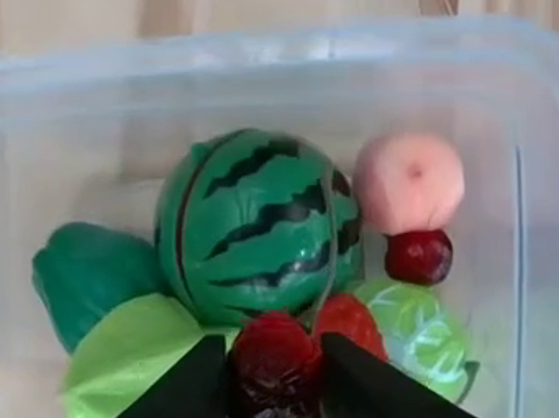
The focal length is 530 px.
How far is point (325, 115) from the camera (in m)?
0.185
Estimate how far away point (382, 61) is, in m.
0.110
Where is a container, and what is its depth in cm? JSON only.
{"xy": [9, 148], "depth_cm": 20.7}
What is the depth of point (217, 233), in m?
0.139
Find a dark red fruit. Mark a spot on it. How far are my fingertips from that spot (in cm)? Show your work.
Where the fingertips would meet: at (280, 355), depth ≈ 10.9 cm
Dark red fruit: at (420, 253), depth ≈ 16.9 cm
Forward = object depth - fingertip depth = 16.9 - 10.9 = 6.0 cm
Right of the fingertips ≈ 5.1 cm
Down from the fingertips ≈ -2.2 cm
Total distance = sqrt(forward^2 + right^2 + down^2) = sqrt(6.0^2 + 5.1^2 + (-2.2)^2) = 8.2 cm
